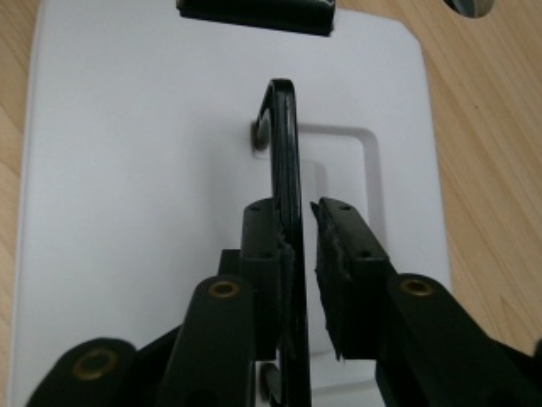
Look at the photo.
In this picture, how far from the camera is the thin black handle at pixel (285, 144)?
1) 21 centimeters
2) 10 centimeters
2

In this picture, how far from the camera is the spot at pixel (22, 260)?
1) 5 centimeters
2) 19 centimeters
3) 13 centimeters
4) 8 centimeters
3

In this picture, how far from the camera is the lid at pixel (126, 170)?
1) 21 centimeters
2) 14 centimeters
2

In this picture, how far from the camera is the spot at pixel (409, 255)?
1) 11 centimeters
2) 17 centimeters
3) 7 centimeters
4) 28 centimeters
2

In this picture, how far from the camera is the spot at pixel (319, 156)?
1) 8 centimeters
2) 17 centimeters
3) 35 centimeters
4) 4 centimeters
2

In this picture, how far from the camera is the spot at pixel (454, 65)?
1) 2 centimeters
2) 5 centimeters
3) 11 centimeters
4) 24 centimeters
4

